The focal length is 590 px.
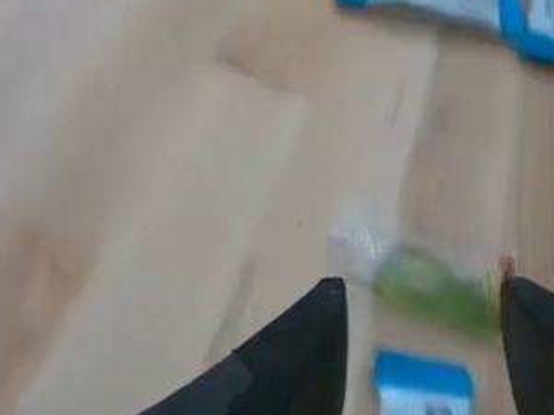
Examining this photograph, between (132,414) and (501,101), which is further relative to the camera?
(501,101)

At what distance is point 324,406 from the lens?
8.2 cm

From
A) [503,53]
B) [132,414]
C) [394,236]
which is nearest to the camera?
[132,414]

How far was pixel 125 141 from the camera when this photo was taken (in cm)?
22.5

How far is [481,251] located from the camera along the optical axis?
21.8cm

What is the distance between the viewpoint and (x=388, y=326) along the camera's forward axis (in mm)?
198

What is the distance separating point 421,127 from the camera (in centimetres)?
24.6

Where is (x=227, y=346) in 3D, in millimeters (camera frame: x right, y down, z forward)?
(-14, 43, 189)

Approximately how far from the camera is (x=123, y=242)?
203 mm

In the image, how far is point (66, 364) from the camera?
0.18 metres

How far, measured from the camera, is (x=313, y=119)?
241mm

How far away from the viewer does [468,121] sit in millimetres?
252

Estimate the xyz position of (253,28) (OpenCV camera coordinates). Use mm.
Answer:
(-10, -79, 264)

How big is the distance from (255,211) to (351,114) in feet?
0.21

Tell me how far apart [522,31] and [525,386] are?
9.33 inches

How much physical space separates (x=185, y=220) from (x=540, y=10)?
20.9cm

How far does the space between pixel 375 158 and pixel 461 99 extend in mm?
57

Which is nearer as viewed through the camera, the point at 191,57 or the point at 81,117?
the point at 81,117

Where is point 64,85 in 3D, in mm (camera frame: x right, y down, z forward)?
(-78, -46, 235)

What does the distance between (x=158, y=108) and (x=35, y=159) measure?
0.05m

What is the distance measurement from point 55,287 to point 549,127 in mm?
212

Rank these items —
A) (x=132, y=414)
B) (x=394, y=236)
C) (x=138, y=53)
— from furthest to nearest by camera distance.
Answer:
(x=138, y=53) → (x=394, y=236) → (x=132, y=414)

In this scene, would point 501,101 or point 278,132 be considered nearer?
point 278,132
